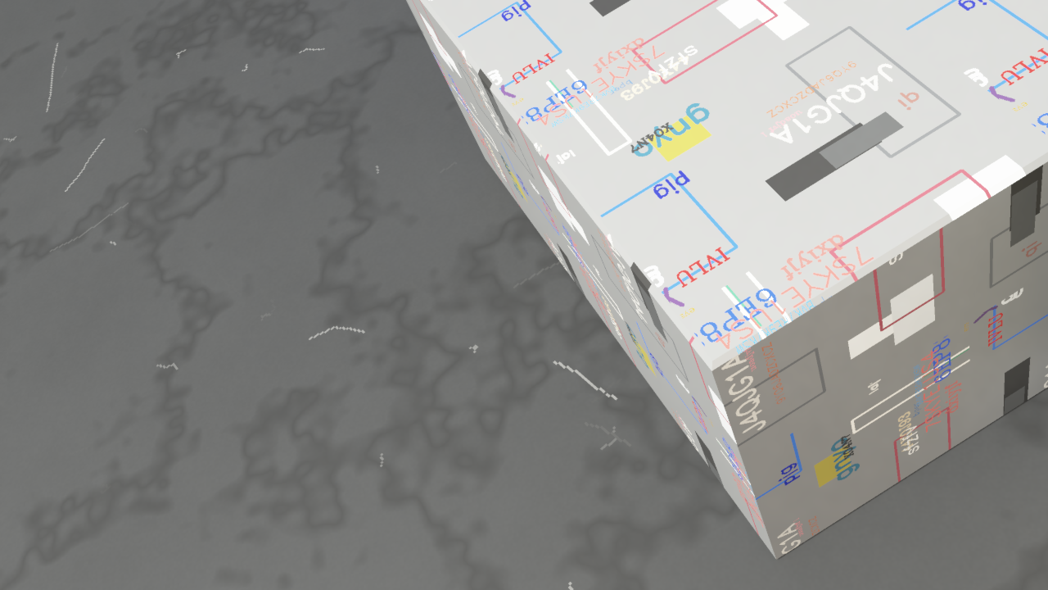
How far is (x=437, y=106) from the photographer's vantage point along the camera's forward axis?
304 mm

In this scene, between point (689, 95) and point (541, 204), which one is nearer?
point (689, 95)

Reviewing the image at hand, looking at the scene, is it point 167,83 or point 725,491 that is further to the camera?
point 167,83

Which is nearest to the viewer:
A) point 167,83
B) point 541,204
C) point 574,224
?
point 574,224

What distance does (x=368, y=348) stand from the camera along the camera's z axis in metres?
0.263

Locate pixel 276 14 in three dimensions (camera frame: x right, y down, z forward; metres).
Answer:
(-0.077, -0.087, 0.353)

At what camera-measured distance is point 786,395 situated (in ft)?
0.548

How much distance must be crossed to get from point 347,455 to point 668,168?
10.8cm

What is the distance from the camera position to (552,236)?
0.800 ft

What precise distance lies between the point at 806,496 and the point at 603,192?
63mm

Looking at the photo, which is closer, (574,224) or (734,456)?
(734,456)

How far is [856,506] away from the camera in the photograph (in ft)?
0.669

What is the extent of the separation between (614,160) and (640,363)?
0.057 meters

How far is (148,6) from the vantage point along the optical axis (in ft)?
1.242

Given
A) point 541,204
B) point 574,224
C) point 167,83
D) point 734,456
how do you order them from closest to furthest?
point 734,456 → point 574,224 → point 541,204 → point 167,83

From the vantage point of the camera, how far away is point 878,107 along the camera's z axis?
17.1cm

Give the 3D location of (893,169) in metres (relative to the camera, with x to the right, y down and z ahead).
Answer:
(0.053, -0.018, 0.163)

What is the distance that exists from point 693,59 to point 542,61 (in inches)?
1.07

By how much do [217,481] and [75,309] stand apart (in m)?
0.079

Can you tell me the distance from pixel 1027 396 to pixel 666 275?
83mm

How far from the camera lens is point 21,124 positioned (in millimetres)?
361

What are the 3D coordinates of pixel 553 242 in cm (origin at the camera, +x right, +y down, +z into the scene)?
(0.6, -1.1, 24.7)

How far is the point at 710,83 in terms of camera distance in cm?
18.4
